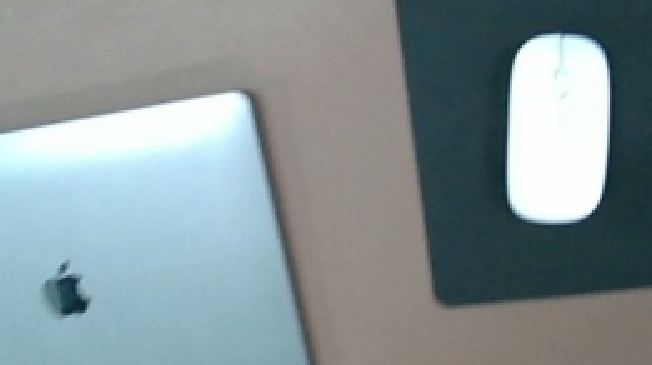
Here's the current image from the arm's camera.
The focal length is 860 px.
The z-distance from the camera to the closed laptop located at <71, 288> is 22.3 in.
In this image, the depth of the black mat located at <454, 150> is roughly 21.0 in.
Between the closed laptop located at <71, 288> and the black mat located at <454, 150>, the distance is 10.7 in.
